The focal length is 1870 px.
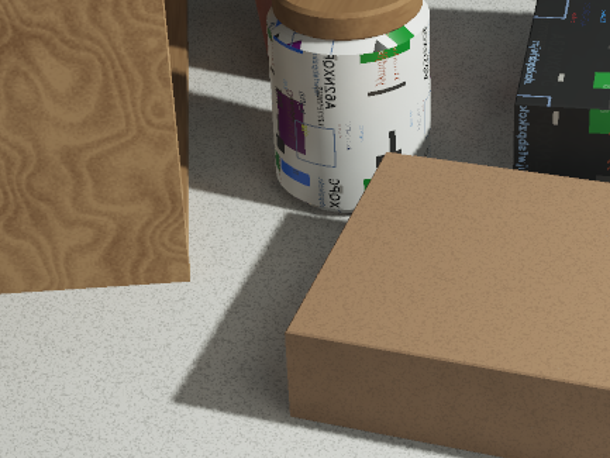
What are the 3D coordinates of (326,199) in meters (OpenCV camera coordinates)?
(0.011, -0.015, 0.951)

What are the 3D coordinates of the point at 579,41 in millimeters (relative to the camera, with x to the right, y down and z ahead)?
(136, -93, 937)

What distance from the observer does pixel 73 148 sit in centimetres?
87.0

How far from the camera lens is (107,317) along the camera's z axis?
2.936ft

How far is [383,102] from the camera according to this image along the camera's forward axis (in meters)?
0.919

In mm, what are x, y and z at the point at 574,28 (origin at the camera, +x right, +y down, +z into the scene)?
(135, -100, 948)

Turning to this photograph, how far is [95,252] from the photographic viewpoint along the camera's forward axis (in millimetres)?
904

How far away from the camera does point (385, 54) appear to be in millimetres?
905

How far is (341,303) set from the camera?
81.5 centimetres

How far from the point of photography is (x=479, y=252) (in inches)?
33.16

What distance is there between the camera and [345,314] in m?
0.809

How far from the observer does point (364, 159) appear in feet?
3.067
